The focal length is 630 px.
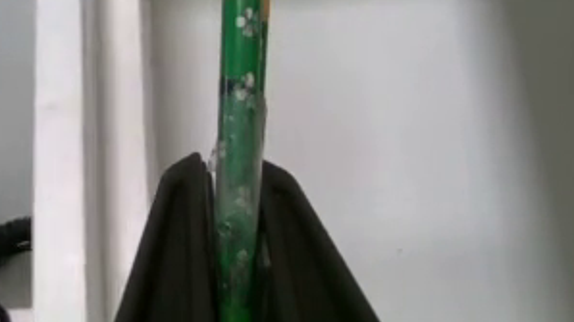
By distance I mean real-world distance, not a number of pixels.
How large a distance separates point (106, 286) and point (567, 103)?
30.8cm

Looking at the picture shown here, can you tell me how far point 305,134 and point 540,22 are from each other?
0.16 metres

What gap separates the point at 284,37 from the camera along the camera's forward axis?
408mm

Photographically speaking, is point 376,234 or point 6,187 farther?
point 6,187

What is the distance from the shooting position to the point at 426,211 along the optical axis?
1.229 feet

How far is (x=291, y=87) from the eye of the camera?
0.40 meters

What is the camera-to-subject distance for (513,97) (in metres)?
0.40

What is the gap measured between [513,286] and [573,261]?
0.04 m

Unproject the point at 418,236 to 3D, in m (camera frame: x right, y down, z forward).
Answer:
(0.072, 0.044, 0.369)

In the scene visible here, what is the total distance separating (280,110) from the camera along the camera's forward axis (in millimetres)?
392

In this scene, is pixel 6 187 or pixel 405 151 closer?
pixel 405 151

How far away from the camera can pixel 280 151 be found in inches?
15.07

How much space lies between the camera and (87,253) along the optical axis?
0.620 ft

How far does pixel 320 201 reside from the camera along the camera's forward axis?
14.69 inches

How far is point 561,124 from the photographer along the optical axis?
39.8 centimetres

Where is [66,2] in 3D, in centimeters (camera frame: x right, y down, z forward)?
(-7.7, -5.5, 21.1)

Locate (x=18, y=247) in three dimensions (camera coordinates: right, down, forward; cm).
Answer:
(-23.3, 7.5, 51.1)

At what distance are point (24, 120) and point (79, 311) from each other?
665mm

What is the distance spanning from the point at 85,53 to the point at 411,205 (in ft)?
0.73

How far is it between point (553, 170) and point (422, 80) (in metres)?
0.09
